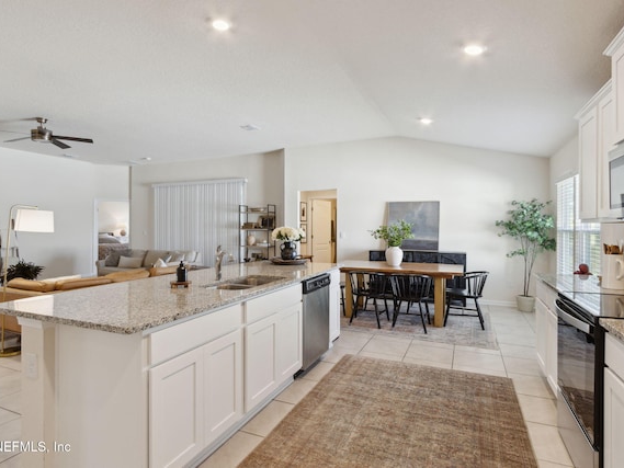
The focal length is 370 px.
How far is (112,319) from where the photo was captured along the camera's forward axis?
160 centimetres

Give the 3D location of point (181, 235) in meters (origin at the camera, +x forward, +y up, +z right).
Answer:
(8.55, -0.02, -3.05)

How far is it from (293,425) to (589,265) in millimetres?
3674

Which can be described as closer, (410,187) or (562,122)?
(562,122)

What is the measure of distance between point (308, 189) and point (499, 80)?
4.41 metres

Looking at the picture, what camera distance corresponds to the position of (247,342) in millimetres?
2281

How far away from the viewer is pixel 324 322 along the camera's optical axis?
3505 mm

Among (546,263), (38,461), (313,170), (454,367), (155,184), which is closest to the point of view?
(38,461)

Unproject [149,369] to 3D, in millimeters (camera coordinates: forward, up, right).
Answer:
(1568, -584, -698)

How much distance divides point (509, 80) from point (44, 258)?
9136 mm

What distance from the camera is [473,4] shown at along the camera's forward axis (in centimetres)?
225

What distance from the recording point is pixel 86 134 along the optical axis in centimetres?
597

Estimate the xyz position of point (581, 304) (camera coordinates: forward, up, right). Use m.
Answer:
(1.93, -0.36, 1.37)

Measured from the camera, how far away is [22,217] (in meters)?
3.43

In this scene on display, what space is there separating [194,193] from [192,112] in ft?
11.9

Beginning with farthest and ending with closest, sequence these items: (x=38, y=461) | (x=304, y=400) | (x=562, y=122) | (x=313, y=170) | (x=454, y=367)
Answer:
(x=313, y=170) > (x=562, y=122) > (x=454, y=367) > (x=304, y=400) > (x=38, y=461)

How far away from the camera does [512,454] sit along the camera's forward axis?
6.95 ft

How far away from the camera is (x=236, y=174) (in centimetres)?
806

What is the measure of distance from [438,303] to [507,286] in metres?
2.04

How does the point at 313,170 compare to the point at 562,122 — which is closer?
the point at 562,122

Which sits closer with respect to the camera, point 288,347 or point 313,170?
point 288,347

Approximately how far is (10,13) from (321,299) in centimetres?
331

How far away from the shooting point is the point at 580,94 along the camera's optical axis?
328 centimetres
